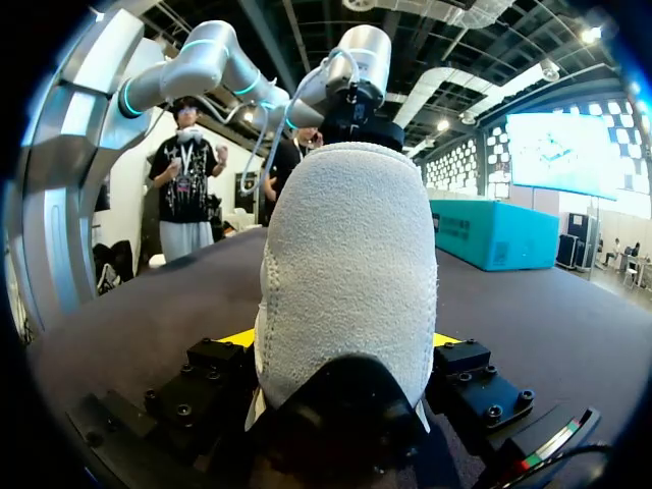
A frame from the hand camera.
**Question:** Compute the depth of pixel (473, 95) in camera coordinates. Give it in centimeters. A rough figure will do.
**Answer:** 366 centimeters

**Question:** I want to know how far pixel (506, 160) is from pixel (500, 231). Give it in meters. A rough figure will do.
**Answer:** 6.26 meters

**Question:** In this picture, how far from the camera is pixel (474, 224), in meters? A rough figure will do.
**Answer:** 0.40 meters

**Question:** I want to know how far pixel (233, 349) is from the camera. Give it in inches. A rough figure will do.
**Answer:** 3 inches

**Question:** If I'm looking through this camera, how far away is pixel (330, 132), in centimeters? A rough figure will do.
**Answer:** 26 centimeters

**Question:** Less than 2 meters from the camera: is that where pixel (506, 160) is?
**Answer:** No

